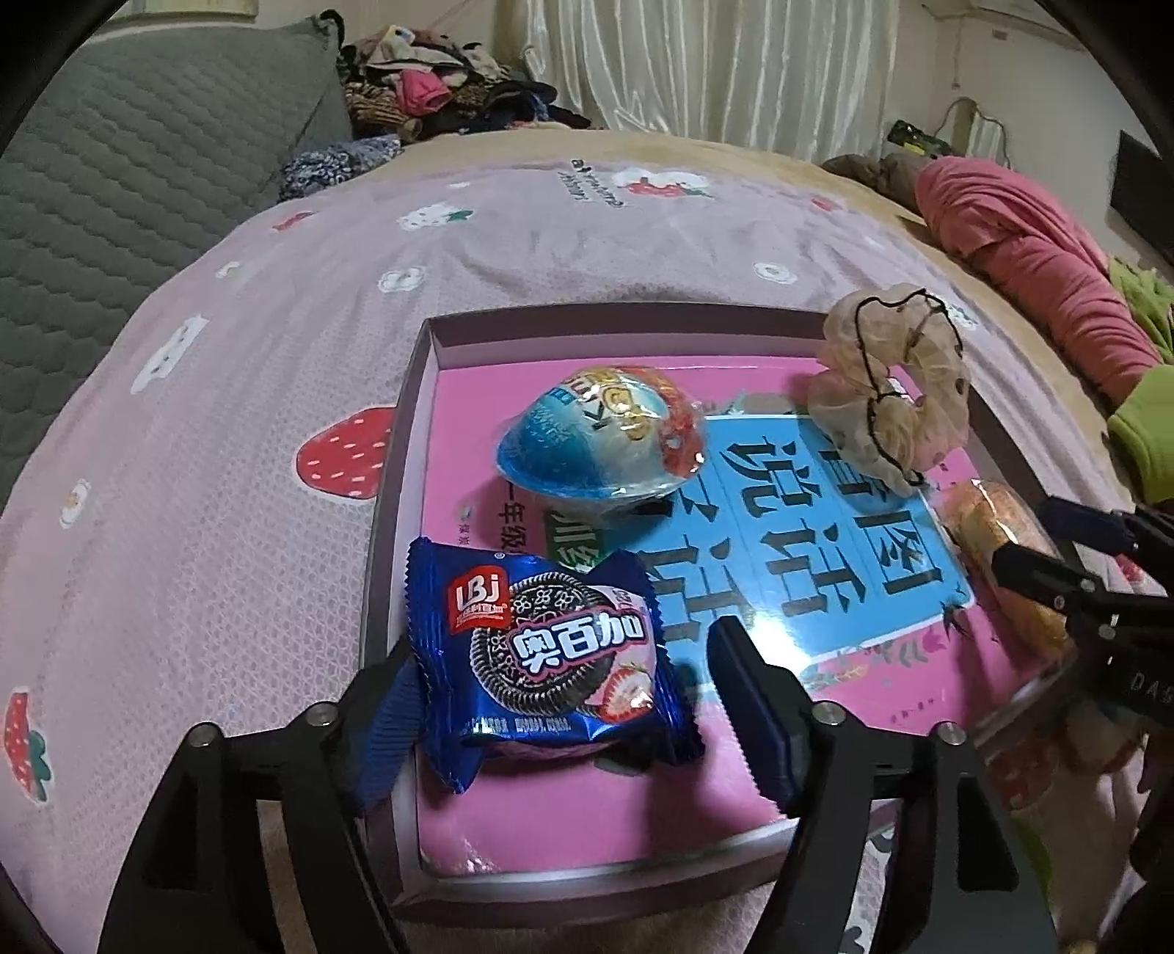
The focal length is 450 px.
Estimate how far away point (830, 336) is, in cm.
18.8
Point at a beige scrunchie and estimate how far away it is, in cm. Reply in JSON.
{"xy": [891, 390], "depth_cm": 17.2}
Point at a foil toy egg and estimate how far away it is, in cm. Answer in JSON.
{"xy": [605, 439], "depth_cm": 13.1}
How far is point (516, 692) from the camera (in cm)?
9.5
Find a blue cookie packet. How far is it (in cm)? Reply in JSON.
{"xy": [547, 652], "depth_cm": 10.1}
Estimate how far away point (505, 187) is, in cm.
42.5
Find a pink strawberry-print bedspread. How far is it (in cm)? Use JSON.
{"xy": [255, 381], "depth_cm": 20.8}
